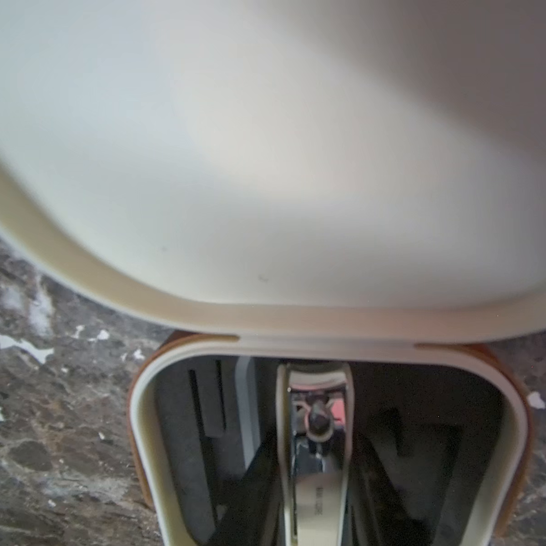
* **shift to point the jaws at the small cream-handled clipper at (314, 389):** Right: 0.000 m, up: 0.030 m
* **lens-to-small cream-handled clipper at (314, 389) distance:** 0.077 m
